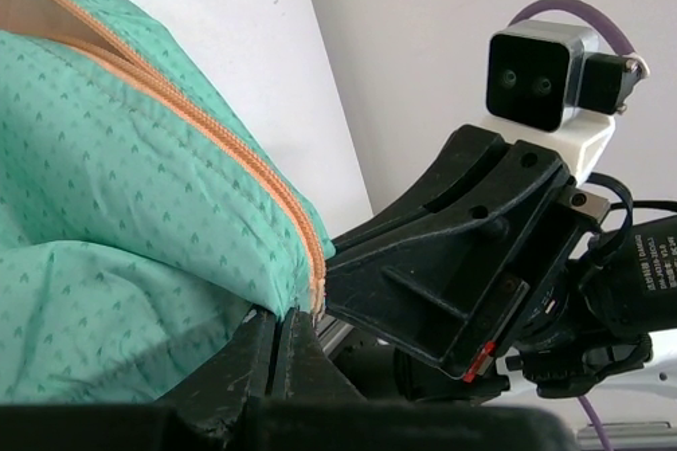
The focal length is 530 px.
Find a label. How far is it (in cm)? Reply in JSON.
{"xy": [661, 263], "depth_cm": 25.4}
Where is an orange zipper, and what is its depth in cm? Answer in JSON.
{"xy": [130, 67], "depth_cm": 14.7}
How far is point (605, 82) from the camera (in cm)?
22.5
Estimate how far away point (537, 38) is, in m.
0.229
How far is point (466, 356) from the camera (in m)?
0.214
